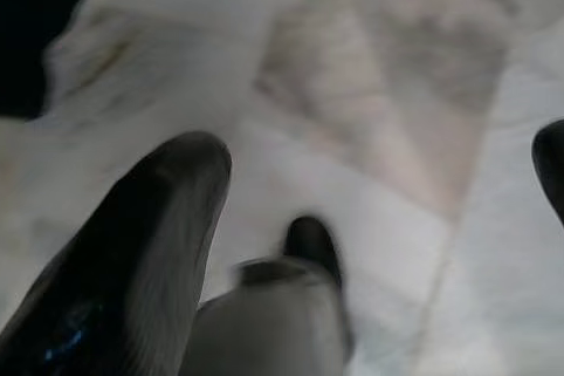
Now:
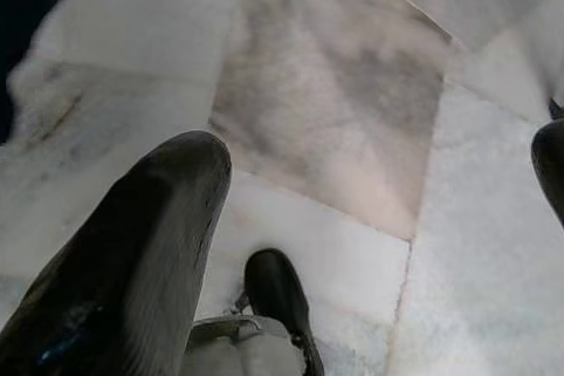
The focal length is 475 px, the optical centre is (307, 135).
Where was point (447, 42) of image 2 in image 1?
[515, 15]
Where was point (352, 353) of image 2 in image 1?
[384, 328]
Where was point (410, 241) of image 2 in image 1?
[453, 222]
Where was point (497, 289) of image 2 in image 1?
[540, 279]
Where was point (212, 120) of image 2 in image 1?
[258, 79]
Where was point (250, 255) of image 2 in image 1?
[292, 221]
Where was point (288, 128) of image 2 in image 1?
[337, 94]
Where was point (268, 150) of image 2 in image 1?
[314, 114]
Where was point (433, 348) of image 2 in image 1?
[467, 331]
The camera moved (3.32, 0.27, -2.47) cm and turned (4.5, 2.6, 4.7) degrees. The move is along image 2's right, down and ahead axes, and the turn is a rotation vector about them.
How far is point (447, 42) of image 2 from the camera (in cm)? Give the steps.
In image 1: (515, 15)
Lens distortion: small
Without the rotation = (515, 15) rotated by (-4.5, -2.6, -4.7) degrees = (478, 41)
Shift in x = 478 - 447 = 31 px
Pixels from centre = 478 - 307 = 171 px
Depth = (focal length × move right - pixels from centre × move ahead) / shift = (475 × 3.32 - 171 × (-2.47)) / 31 = (1577 - (-422.37)) / 31 = 1999.37 / 31 = 64.5 cm
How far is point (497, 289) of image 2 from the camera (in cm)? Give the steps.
In image 1: (540, 279)
Lens distortion: small
Without the rotation = (540, 279) rotated by (-4.5, -2.6, -4.7) degrees = (532, 298)
Shift in x = 532 - 497 = 35 px
Pixels from centre = 532 - 307 = 225 px
Depth = (focal length × move right - pixels from centre × move ahead) / shift = (475 × 3.32 - 225 × (-2.47)) / 35 = (1577 - (-555.75)) / 35 = 2132.75 / 35 = 60.9 cm
